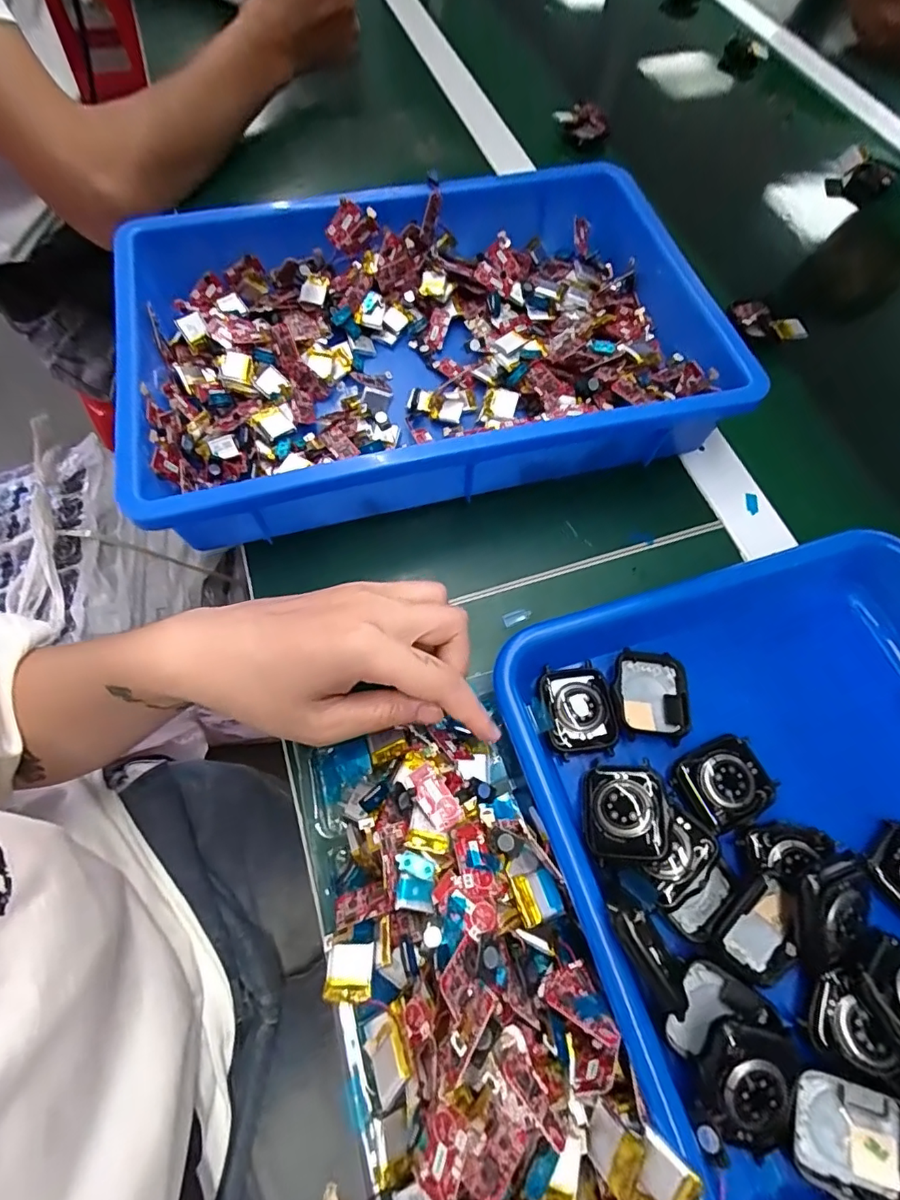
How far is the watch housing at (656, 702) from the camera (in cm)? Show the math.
Edges: (652, 653), (652, 735)
Real size ≈ 4.2 cm
Apparent size = 735 − 653 = 82 px
Focal length ≈ 530 px
Distance from the camera = focal length × real size / apparent size = 530 × 4.2 / 82 = 27.1 cm
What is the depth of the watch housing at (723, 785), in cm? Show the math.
Edges: (696, 747), (749, 823)
Real size ≈ 4.4 cm
Apparent size = √((749 − 696)² + (823 − 747)²) = 93 px
Distance from the camera = focal length × real size / apparent size = 530 × 4.4 / 93 = 25.1 cm
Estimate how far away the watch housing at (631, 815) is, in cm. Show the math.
Edges: (626, 767), (626, 863)
Real size ≈ 4.3 cm
Apparent size = 863 − 767 = 96 px
Distance from the camera = focal length × real size / apparent size = 530 × 4.3 / 96 = 23.7 cm
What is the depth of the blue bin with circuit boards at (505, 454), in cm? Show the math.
Edges: (117, 467), (768, 375)
Real size ≈ 43.7 cm
Apparent size = √((768 − 117)² + (467 − 375)²) = 657 px
Distance from the camera = focal length × real size / apparent size = 530 × 43.7 / 657 = 35.3 cm
